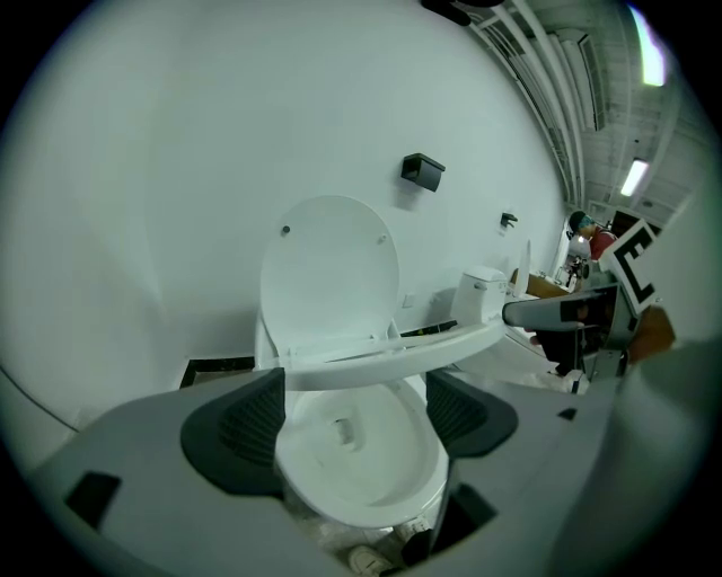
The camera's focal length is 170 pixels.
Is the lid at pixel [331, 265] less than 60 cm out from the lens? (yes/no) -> Yes
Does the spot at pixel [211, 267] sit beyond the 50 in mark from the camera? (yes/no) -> No
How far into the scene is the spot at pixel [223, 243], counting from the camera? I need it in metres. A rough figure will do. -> 0.53 m
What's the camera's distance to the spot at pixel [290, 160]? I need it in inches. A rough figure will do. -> 20 in
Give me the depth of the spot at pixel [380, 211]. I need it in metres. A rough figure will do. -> 0.74 m
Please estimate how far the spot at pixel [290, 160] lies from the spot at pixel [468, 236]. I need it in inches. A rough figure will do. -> 46 in
